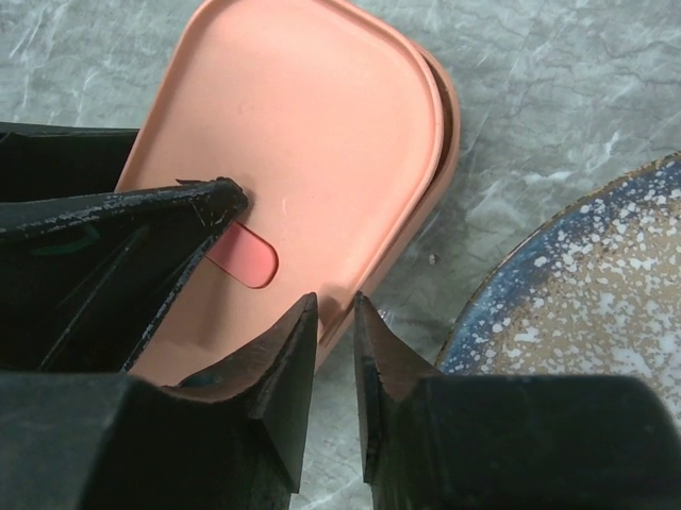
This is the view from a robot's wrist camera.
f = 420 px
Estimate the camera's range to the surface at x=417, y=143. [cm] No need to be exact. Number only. 14
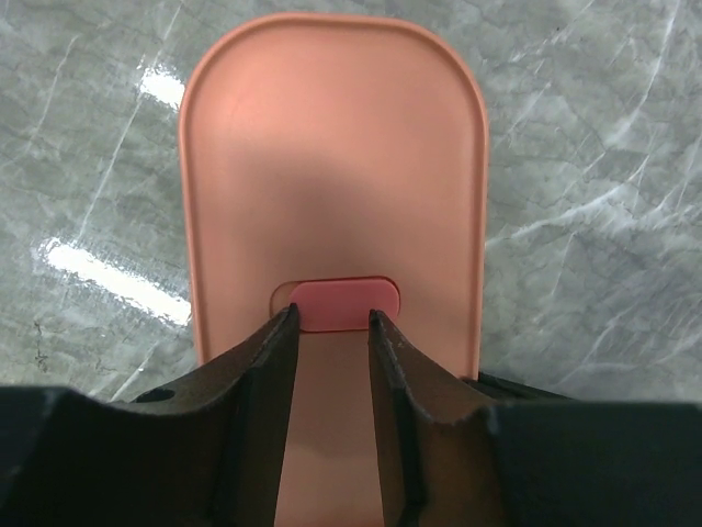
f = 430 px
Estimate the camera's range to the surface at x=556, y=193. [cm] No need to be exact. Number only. 17
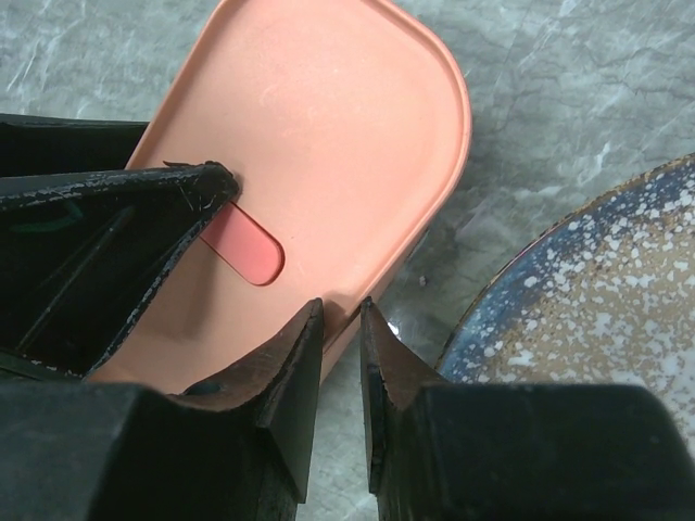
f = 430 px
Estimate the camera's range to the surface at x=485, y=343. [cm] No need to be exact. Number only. 17
